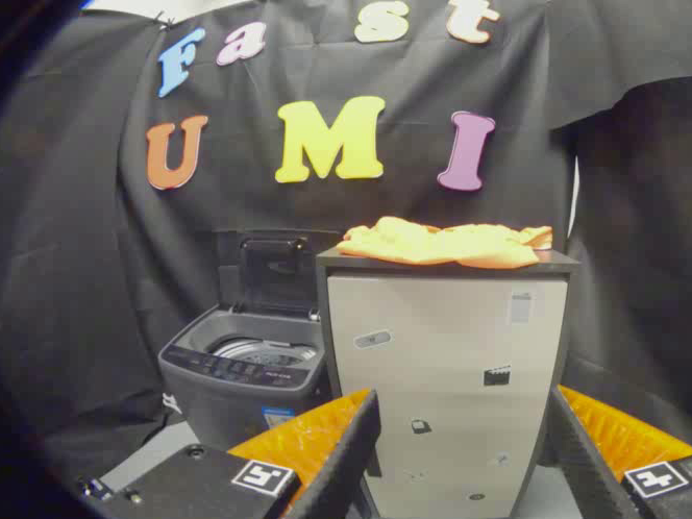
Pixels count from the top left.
Looking at this photo, what's the depth of the washer seen at (243,373)? A rough figure will do.

58 centimetres from the camera.

Which sits further from the lens, the point at (265,253) or the pale cabinet seen at (447,394)?

It would be the point at (265,253).

Give me the range from the camera to the point at (598,373). A rough figure will do.

I'd say 71 centimetres.

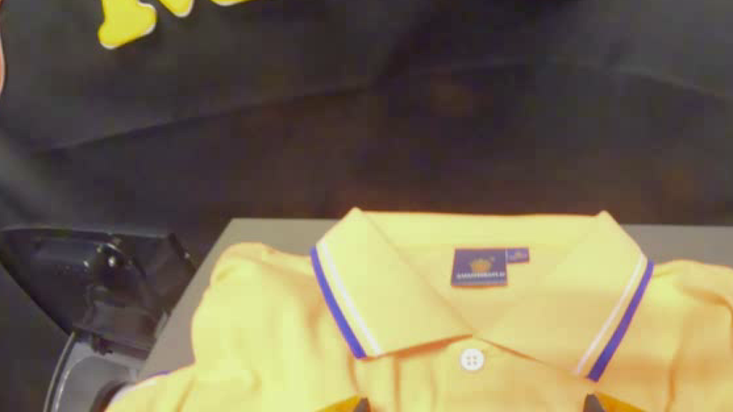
Looking at this photo, what's the depth of the point at (286,134)? A rough figure will do.

62 centimetres from the camera.

Which sits further from the lens, the point at (282,70) or the point at (258,195)?

It would be the point at (258,195).

Give me the range from the camera to the point at (612,9). A rough figure will do.

I'd say 39 centimetres.

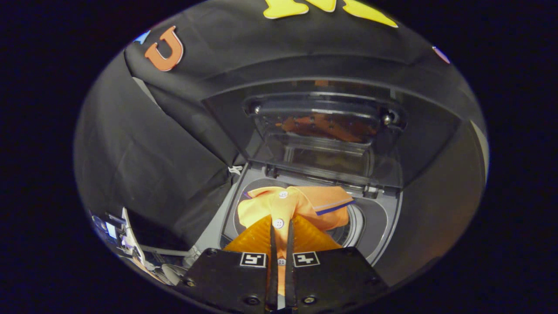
Looking at this photo, what's the depth of the point at (213,207)? A rough figure will do.

126 centimetres from the camera.

Which sits further from the lens, the point at (279,220) or the washing machine seen at (383,218)?

It would be the washing machine seen at (383,218).

Give me the range from the camera to the point at (273,180). A rough figure will do.

I'd say 29 centimetres.

